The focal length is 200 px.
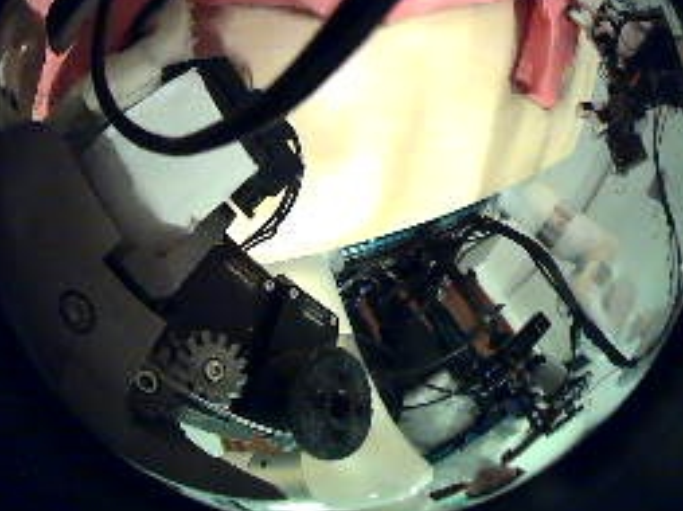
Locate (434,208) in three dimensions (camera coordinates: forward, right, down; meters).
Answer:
(0.219, 0.106, -0.047)

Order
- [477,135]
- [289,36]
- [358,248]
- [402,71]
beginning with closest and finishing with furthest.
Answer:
1. [289,36]
2. [402,71]
3. [477,135]
4. [358,248]

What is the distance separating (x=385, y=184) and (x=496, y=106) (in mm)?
138

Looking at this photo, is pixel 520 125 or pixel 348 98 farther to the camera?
pixel 520 125

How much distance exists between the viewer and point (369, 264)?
0.382 metres

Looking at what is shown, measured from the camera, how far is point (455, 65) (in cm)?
8.6

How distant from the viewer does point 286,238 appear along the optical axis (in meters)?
0.178

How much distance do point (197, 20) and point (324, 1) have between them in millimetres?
63

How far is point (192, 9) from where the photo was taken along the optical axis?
0.095ft

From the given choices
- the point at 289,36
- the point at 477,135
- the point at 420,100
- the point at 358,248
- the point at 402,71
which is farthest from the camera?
the point at 358,248

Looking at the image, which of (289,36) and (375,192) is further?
(375,192)

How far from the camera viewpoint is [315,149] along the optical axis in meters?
0.115

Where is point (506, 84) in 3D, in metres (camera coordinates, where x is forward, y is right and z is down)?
(0.108, 0.164, -0.136)

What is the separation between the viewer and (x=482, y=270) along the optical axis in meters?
1.487

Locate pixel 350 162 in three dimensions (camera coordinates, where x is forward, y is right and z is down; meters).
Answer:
(0.131, 0.007, -0.063)

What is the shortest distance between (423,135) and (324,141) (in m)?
0.081

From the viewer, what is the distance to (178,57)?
0.154 ft

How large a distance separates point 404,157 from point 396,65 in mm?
73

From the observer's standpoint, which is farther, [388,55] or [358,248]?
[358,248]

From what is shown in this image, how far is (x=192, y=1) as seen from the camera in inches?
0.99

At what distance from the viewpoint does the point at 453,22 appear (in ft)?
0.192

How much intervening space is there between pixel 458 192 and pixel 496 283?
1615 mm
